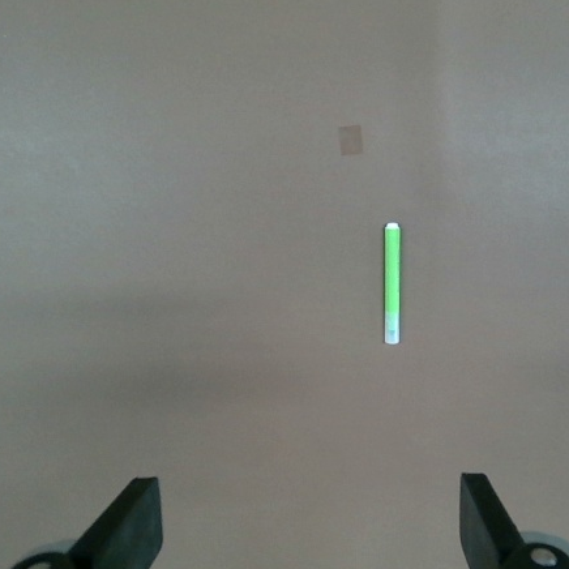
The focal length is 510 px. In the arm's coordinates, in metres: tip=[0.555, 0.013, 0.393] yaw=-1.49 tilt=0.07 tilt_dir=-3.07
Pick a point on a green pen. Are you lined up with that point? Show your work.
Green pen: at (390, 231)
Spot straight below the gripper: (335, 291)
Gap right in the picture ≈ 0.060 m
Gap up in the picture ≈ 0.065 m
Picture right, in the arm's axes = (cos(yaw), sin(yaw)) = (cos(-1.49), sin(-1.49)) = (0.081, -0.997)
Picture up, in the arm's axes = (-sin(yaw), cos(yaw)) = (0.997, 0.081)
Move = gap right × picture right + gap up × picture up = 0.060 × (0.081, -0.997) + 0.065 × (0.997, 0.081) = (0.070, -0.055) m
New position = tip + move = (0.555, 0.013) + (0.070, -0.055) = (0.625, -0.042) m
Distance to move = √(0.070² + (-0.055)²) = 0.089 m
Lined up (within 0.02 m)? 0.089 ≥ 0.02, so no
